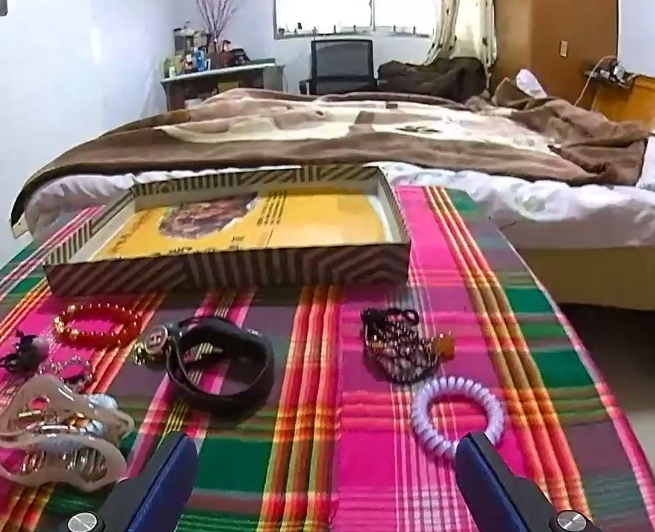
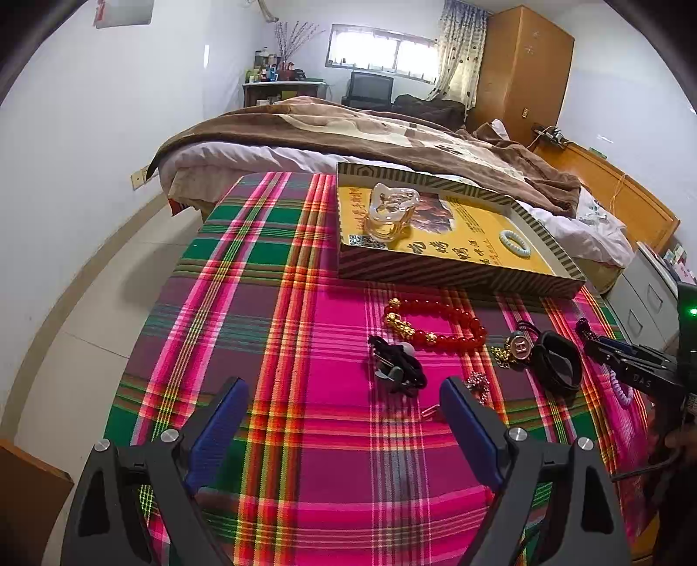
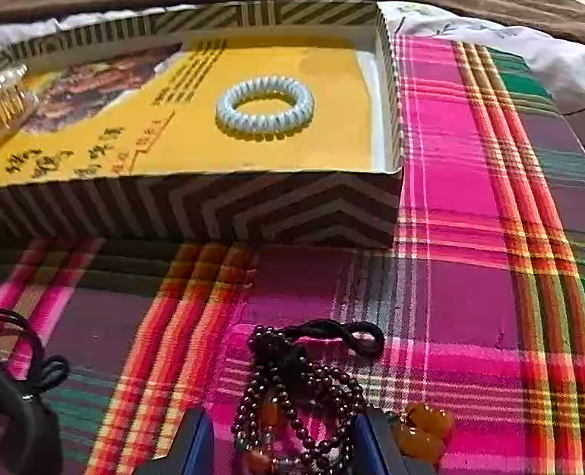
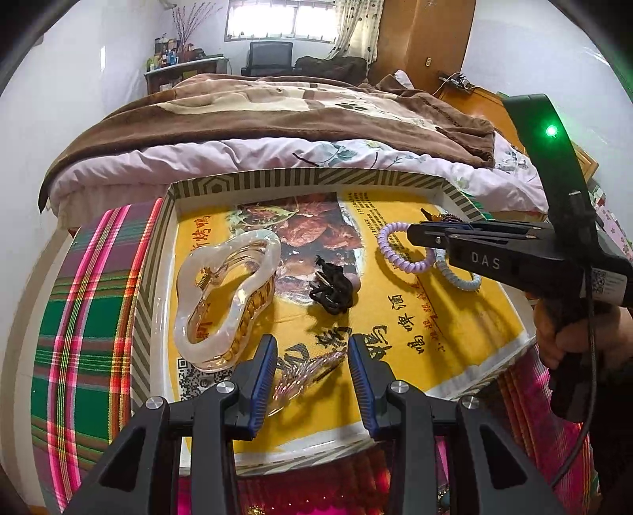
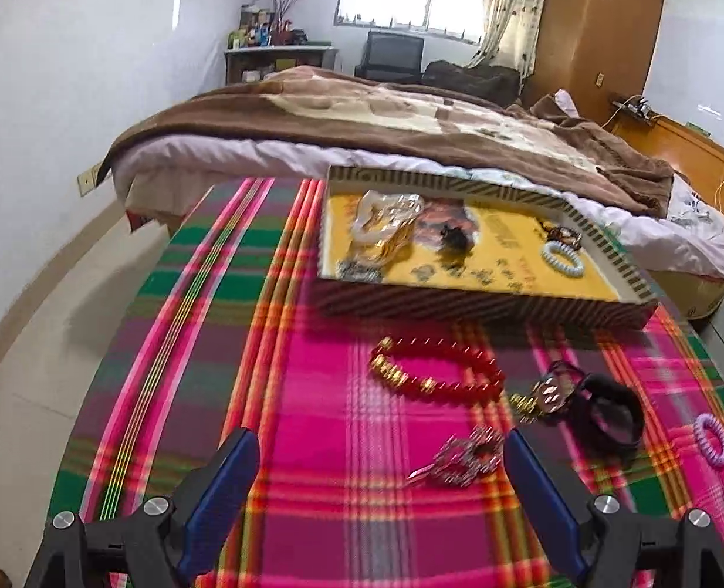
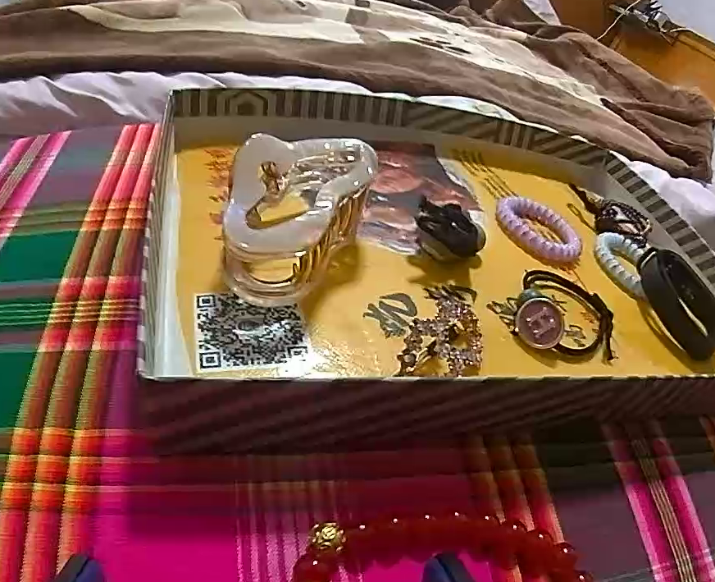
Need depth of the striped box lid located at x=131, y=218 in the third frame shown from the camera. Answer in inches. 6.9 inches.
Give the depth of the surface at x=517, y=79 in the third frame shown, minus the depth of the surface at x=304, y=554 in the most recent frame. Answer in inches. 7.2 inches.
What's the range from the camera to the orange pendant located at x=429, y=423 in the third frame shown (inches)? 4.6 inches.
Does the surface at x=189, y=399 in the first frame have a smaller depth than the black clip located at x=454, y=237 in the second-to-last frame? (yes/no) Yes.
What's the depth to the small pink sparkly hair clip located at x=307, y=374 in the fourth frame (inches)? 5.2 inches.
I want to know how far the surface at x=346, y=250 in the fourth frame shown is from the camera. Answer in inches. 7.9 inches.
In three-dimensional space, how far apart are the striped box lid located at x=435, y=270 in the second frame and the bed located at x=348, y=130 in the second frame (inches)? 35.7 inches.
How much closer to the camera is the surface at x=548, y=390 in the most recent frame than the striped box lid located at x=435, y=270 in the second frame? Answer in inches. 3.2 inches.
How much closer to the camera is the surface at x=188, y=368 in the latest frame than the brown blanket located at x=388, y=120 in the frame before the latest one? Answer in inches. 32.5 inches.
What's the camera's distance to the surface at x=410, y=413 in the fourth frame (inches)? 2.4 inches.
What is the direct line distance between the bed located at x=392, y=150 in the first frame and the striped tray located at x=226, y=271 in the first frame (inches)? 28.9 inches.
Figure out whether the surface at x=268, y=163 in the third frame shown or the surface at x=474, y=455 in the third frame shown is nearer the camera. The surface at x=474, y=455 in the third frame shown.
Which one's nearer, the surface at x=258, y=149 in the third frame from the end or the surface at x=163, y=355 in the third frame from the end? The surface at x=163, y=355 in the third frame from the end.
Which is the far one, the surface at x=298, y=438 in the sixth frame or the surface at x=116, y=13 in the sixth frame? The surface at x=116, y=13 in the sixth frame.
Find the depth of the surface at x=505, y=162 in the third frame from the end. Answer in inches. 29.5 inches.
